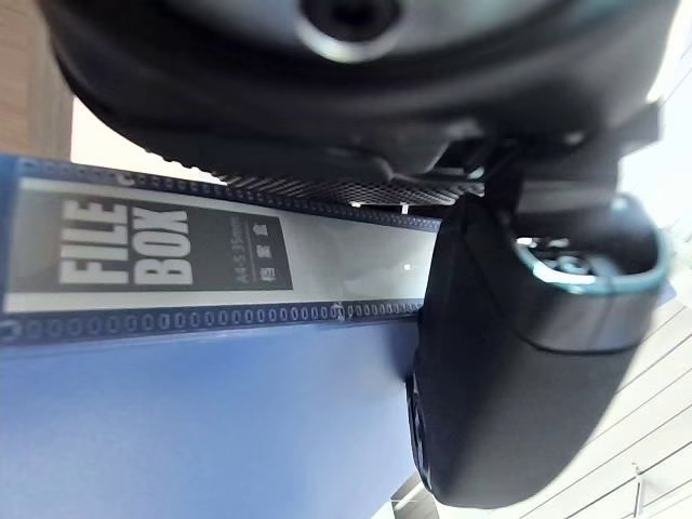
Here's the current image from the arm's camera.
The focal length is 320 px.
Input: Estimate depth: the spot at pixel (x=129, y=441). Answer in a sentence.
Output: The camera sees the spot at pixel (x=129, y=441) at a depth of 6.1 centimetres.
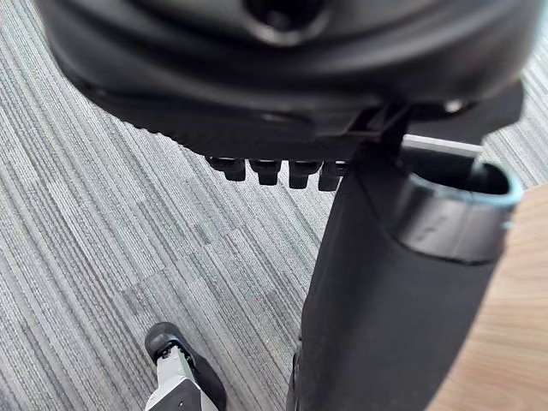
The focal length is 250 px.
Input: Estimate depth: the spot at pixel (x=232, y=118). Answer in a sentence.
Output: The camera sees the spot at pixel (x=232, y=118) at a depth of 4.8 centimetres.
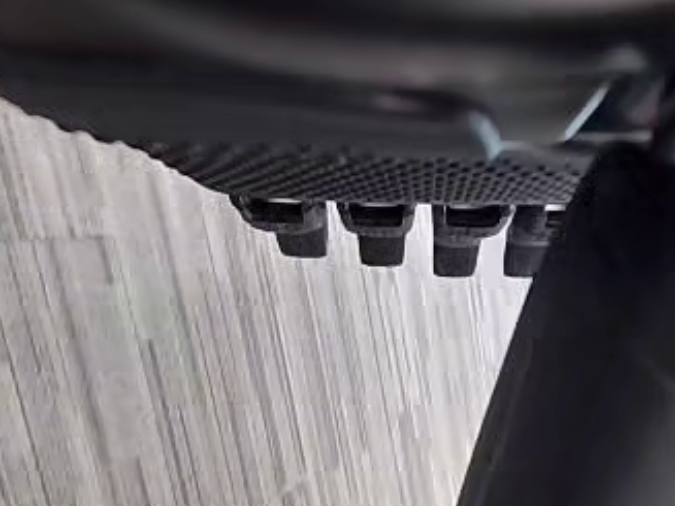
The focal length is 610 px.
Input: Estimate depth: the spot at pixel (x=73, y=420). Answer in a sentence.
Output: The camera sees the spot at pixel (x=73, y=420) at a depth of 83.4 centimetres.
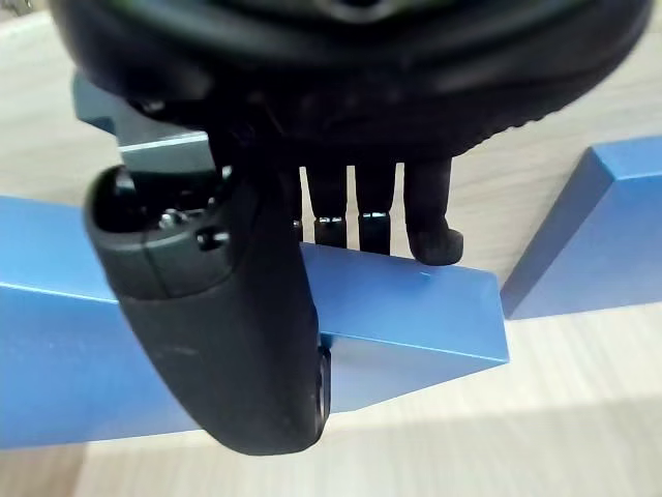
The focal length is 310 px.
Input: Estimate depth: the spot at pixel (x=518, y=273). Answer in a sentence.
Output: The camera sees the spot at pixel (x=518, y=273) at a depth of 35.9 centimetres.
